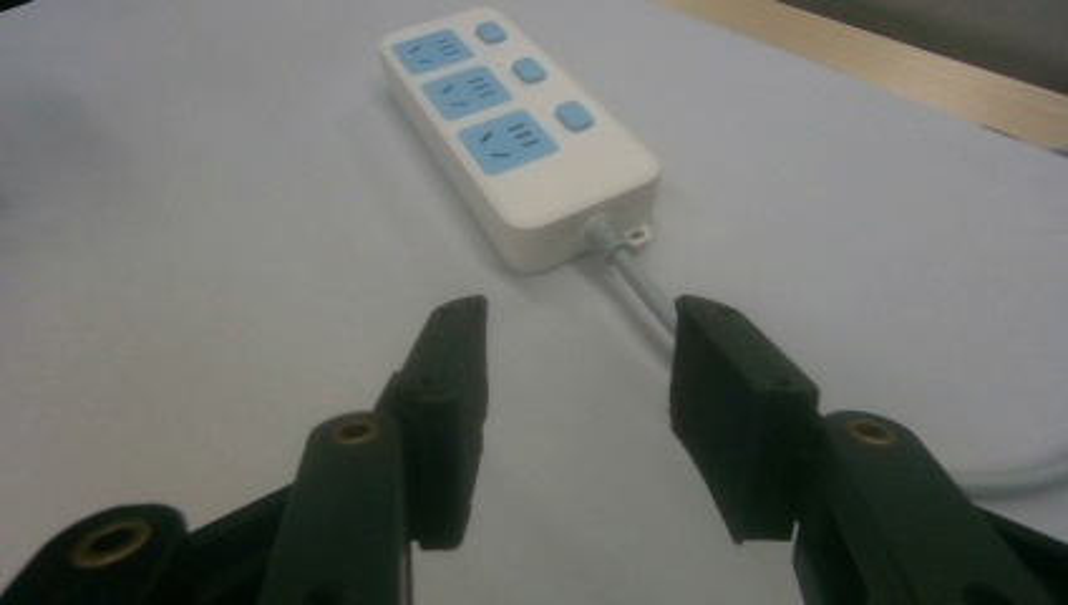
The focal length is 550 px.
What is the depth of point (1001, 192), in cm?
24.9
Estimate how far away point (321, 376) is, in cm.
20.4
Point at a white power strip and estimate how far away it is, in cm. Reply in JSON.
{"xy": [547, 165], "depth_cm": 22.4}
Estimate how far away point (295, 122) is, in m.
0.296
